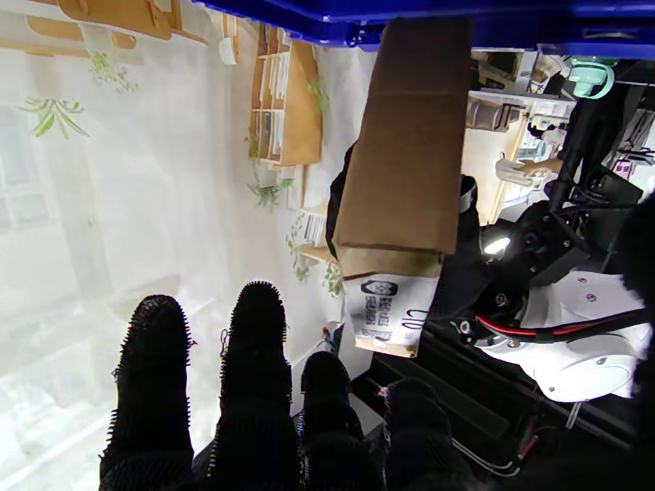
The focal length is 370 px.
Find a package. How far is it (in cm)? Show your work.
Position in the image: (396, 232)
Edge pixels: (349, 168), (458, 194)
Apparent size = √((458 − 349)² + (194 − 168)²) = 112 px
Physical size ≈ 3.5 cm
Distance from the camera = focal length × physical size ÷ apparent size = 370 × 3.5 ÷ 112 = 11.6 cm
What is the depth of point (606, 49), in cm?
19.4
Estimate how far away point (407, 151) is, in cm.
12.0
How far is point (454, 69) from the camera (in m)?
0.131
